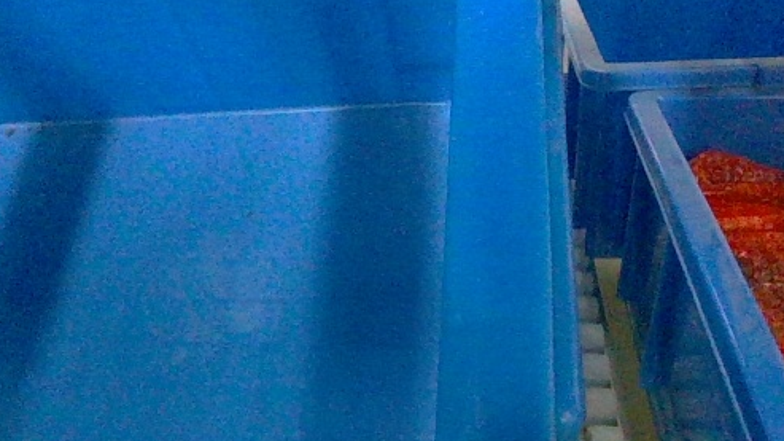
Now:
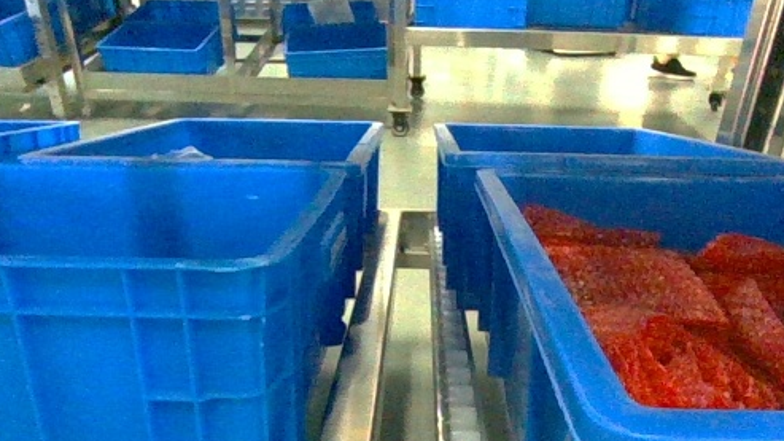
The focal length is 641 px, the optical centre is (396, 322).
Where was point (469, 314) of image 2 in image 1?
[603, 264]
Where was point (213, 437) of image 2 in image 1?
out of view
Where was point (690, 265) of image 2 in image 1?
out of view
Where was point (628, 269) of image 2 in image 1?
out of view
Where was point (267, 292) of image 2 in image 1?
out of view
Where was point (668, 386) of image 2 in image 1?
out of view
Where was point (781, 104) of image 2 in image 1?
out of view
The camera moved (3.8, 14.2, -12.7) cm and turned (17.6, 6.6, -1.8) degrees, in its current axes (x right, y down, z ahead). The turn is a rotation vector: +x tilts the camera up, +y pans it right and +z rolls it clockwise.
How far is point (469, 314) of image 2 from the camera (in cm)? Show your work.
Same point in image 1: (603, 264)
Lens distortion: small
With the camera's turn undone = (603, 264) rotated by (-17.6, -6.6, 1.8) degrees = (526, 468)
Shift in y = 468 − 314 = 154 px
Pixels from centre = 468 − 322 = 146 px
Depth = (focal length × move down − pixels from centre × move ahead) / shift = (641 × 14.2 − 146 × (-12.7)) / 154 = (9102.2 − (-1854.2)) / 154 = 10956.4 / 154 = 71.1 cm
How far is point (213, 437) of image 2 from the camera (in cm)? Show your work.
Same point in image 1: out of view, so can't triangulate
Estimated depth ≈ 35.5 cm
